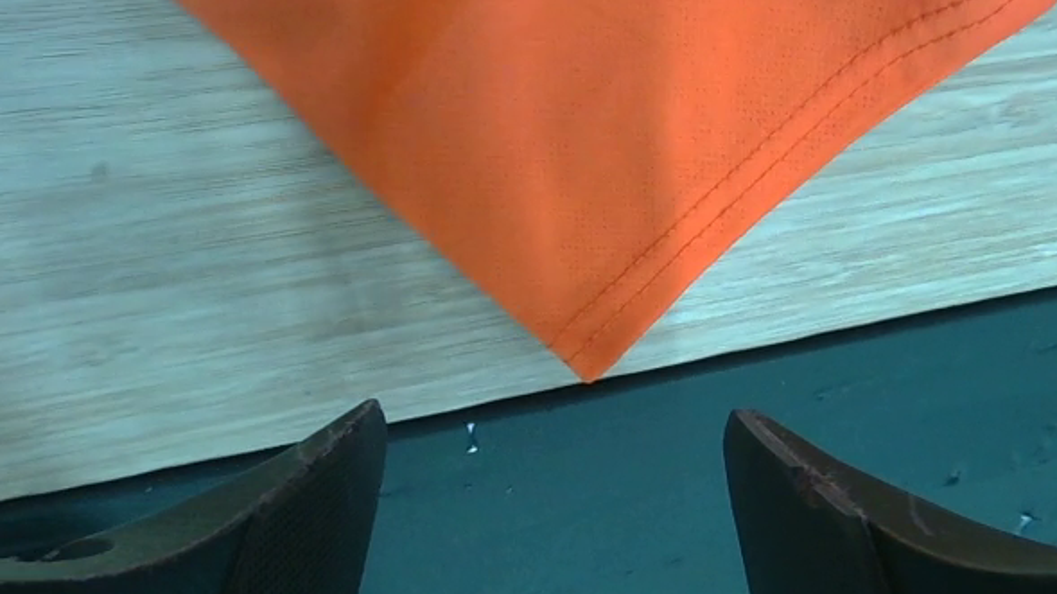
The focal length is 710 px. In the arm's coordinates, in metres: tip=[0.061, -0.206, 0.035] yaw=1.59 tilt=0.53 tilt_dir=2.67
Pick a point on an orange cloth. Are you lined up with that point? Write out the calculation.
Orange cloth: at (580, 90)
Spot straight below the gripper: (532, 374)
Error right in the picture ≈ 0.010 m
Error up in the picture ≈ 0.065 m
Picture right, in the arm's axes = (cos(yaw), sin(yaw)) = (cos(1.59), sin(1.59)) = (-0.019, 1.000)
Picture up, in the arm's axes = (-sin(yaw), cos(yaw)) = (-1.000, -0.019)
Move = error right × picture right + error up × picture up = 0.010 × (-0.019, 1.000) + 0.065 × (-1.000, -0.019) = (-0.065, 0.009) m
New position = tip + move = (0.061, -0.206) + (-0.065, 0.009) = (-0.004, -0.197) m
Length of the move = √((-0.065)² + 0.009²) = 0.066 m
Lined up (within 0.02 m)? 0.066 ≥ 0.02, so no
